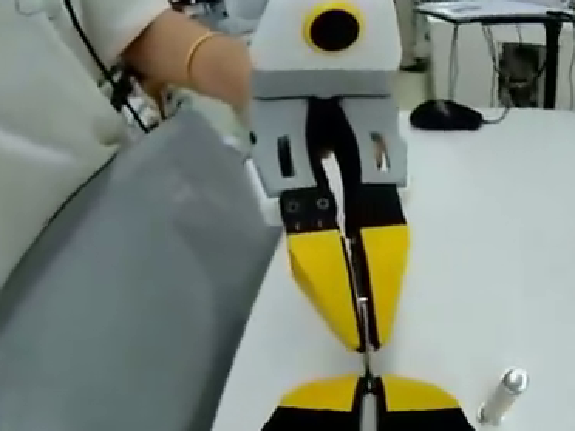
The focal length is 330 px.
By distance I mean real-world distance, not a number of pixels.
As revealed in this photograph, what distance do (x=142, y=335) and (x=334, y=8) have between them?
0.256m

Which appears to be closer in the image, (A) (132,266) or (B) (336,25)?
(B) (336,25)

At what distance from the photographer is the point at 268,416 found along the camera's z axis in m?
0.194

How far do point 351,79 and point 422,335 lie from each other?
0.175 m

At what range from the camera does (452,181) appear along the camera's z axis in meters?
0.329

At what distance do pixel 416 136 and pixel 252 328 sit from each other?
341 millimetres

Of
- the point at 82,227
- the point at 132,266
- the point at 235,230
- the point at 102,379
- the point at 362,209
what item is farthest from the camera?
the point at 235,230

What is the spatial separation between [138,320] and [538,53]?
7.737ft

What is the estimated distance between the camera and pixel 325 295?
115 millimetres

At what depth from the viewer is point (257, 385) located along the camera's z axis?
21.6 centimetres

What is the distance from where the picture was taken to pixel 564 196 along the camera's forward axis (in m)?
0.255

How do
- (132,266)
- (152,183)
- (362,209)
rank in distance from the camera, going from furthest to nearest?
(152,183) → (132,266) → (362,209)

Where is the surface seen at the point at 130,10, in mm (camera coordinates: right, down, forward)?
(-180, -214, 270)

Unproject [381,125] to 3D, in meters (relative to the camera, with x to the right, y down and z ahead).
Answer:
(0.046, -0.046, 0.157)

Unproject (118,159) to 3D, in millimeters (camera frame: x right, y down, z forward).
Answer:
(-151, -49, 259)

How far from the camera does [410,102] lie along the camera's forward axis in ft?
7.839

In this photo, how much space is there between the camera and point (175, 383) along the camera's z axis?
24.5 cm

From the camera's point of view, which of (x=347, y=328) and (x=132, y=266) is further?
(x=132, y=266)

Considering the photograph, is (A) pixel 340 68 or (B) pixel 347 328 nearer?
(B) pixel 347 328

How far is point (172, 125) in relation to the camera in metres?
0.297

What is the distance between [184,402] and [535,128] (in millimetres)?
557

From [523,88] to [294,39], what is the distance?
7.563 feet

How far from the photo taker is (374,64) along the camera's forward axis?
0.478ft
